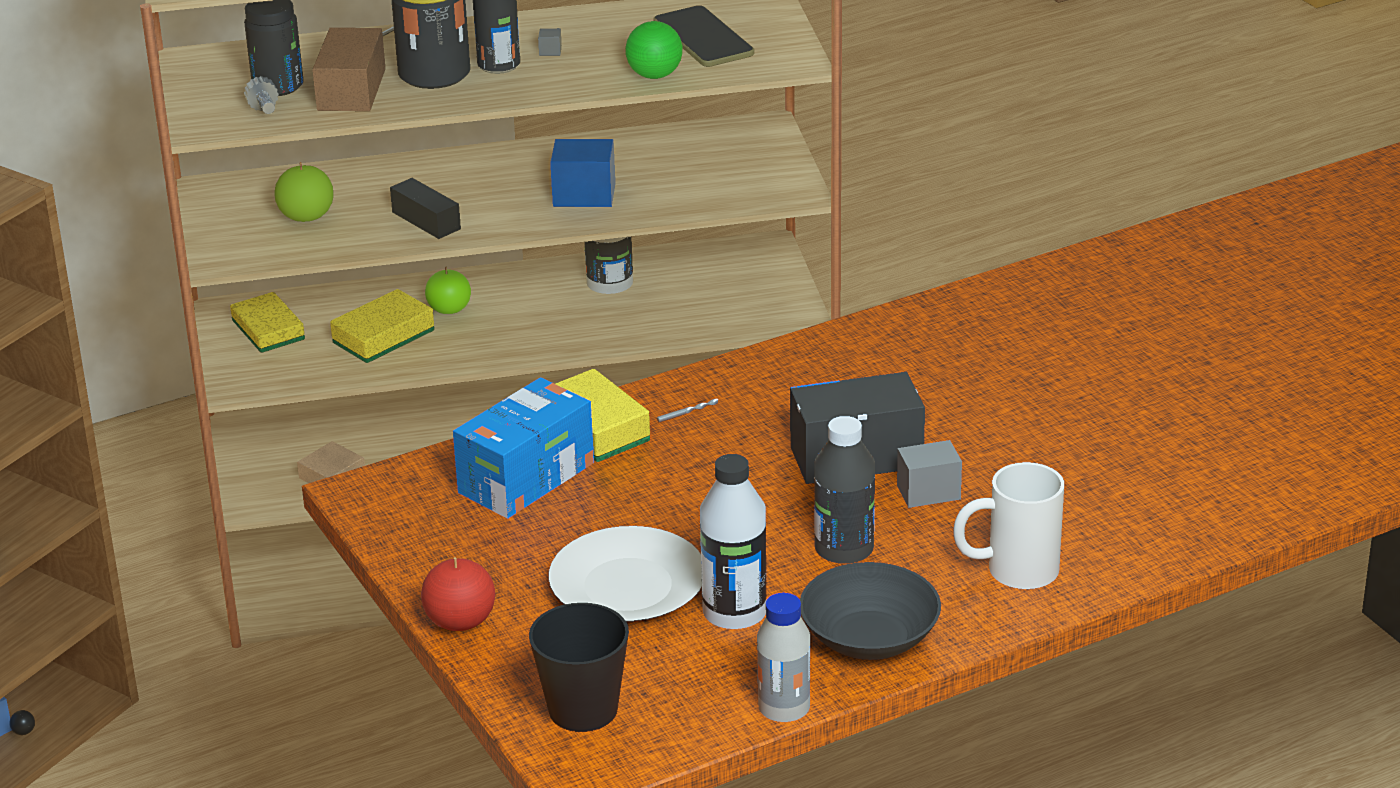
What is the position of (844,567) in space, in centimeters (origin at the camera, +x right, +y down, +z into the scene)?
(13.2, 15.8, 259.3)

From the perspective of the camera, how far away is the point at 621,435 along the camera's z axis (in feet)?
9.219

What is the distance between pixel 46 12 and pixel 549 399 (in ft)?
4.572

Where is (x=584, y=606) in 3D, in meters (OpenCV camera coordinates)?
(-0.101, 0.185, 2.478)

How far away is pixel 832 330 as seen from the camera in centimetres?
300.4

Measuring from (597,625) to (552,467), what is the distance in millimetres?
309

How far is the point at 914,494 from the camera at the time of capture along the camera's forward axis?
8.942 ft

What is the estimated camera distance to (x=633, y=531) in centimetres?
268.3

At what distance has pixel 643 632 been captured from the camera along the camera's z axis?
2.580 metres

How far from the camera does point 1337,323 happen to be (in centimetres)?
299.3

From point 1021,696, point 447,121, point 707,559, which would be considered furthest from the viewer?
point 1021,696

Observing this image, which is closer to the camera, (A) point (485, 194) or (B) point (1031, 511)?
(B) point (1031, 511)

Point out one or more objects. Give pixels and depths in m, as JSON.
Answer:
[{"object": "cup", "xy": [580, 663], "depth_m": 2.409}]

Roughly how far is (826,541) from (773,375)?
32.3cm

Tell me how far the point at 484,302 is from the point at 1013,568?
4.218 ft

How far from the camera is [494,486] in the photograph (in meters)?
2.723

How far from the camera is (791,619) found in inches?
95.30

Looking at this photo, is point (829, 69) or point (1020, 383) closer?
point (1020, 383)
